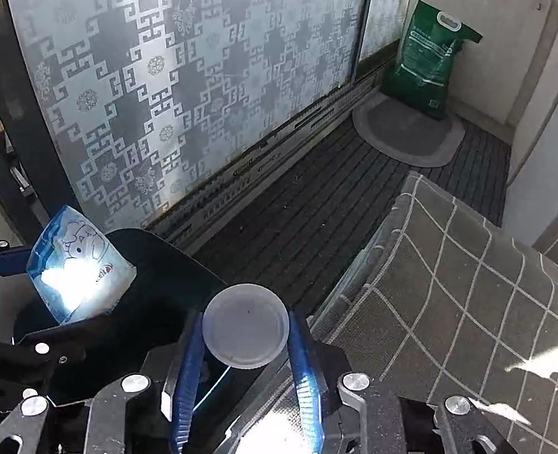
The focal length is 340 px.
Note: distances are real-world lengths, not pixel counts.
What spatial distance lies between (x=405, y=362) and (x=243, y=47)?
543 millimetres

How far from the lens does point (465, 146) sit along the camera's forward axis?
1.103m

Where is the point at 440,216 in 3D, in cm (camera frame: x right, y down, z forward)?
(10.8, -0.7, 20.9)

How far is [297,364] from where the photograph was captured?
96 mm

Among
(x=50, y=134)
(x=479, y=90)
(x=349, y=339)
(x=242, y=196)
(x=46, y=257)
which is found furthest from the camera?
(x=479, y=90)

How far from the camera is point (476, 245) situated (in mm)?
203

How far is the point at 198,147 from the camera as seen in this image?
582 millimetres

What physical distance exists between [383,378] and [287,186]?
2.447ft

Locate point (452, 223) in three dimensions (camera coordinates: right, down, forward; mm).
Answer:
(117, -2, 210)

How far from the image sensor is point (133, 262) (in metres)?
0.421

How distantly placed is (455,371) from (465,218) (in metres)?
0.106

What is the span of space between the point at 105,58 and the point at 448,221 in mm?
388

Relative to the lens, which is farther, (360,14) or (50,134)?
(360,14)

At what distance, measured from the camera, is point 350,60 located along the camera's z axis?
37.12 inches

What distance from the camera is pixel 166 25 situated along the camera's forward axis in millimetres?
373

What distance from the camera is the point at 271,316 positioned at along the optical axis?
0.122m

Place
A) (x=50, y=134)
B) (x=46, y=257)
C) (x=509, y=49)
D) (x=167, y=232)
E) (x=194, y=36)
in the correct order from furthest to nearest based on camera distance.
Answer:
(x=509, y=49) → (x=167, y=232) → (x=194, y=36) → (x=50, y=134) → (x=46, y=257)

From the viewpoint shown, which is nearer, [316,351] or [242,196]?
[316,351]

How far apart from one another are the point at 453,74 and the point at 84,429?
1.485m

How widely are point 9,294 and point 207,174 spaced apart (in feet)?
1.403

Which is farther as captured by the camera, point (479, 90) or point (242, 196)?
point (479, 90)

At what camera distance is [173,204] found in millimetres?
608

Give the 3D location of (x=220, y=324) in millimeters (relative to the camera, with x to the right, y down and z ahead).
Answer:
(-21, 35, 119)
